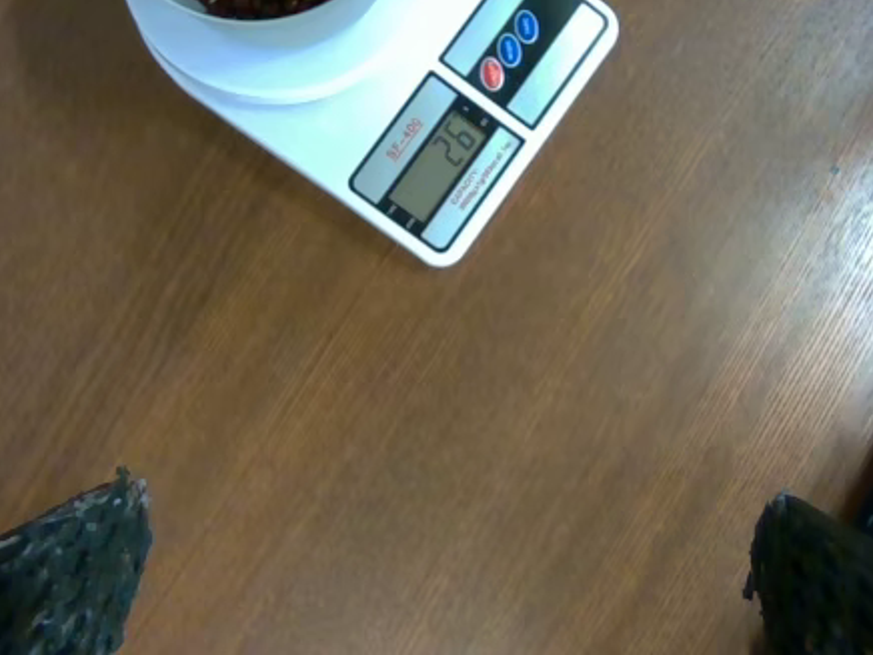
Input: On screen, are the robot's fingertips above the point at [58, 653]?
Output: yes
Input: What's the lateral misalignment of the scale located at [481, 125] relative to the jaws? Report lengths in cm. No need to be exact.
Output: 1 right
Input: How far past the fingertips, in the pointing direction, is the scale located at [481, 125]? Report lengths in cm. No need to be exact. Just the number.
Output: 24
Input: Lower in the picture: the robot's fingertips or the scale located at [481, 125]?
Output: the robot's fingertips
